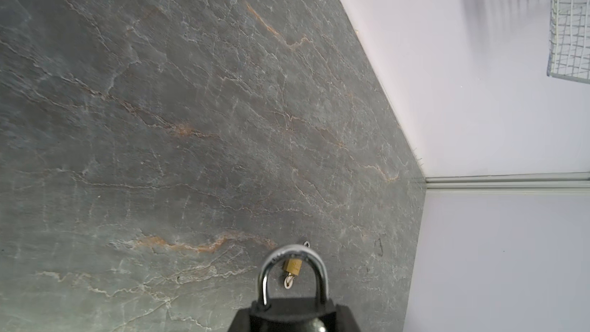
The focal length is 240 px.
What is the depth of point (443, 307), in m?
0.627
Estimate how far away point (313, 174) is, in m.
0.371
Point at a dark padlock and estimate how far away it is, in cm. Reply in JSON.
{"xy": [291, 324], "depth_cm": 8.0}
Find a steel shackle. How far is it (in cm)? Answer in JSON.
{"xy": [289, 251], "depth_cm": 8.7}
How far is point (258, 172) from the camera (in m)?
0.297
